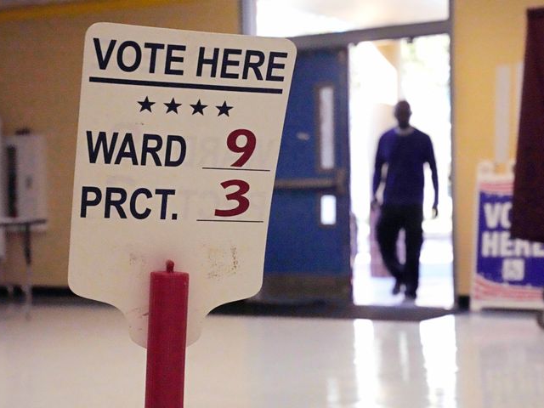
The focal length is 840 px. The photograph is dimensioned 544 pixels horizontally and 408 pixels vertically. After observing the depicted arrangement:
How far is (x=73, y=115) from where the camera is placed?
23.9 feet

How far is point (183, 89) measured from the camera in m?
1.48

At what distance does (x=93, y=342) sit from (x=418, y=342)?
1889 millimetres

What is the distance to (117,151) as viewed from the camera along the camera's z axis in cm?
145

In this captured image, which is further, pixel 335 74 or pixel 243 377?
pixel 335 74

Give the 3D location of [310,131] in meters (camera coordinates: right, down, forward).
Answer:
(0.30, -0.57, 6.60)

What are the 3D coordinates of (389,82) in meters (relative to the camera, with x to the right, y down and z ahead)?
(1.72, -1.76, 12.31)

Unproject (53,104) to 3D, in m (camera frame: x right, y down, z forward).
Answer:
(-1.90, -0.87, 7.33)

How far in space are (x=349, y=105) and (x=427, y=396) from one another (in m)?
3.51

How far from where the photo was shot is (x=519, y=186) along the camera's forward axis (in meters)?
5.08

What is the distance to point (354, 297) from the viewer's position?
279 inches

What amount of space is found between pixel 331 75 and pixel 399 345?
261 centimetres

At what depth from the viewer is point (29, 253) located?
19.4ft

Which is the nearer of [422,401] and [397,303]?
[422,401]

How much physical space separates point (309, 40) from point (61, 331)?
2.89 m

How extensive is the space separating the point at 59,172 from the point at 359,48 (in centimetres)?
539

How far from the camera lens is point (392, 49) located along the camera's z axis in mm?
12424

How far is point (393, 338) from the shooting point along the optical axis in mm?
4876

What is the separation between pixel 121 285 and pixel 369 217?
8732mm

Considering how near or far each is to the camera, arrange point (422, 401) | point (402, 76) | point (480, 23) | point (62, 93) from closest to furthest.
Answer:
point (422, 401) < point (480, 23) < point (62, 93) < point (402, 76)

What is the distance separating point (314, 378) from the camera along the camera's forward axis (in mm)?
3752

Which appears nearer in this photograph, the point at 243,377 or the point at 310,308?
the point at 243,377

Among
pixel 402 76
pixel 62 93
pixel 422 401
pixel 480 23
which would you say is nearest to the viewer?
pixel 422 401
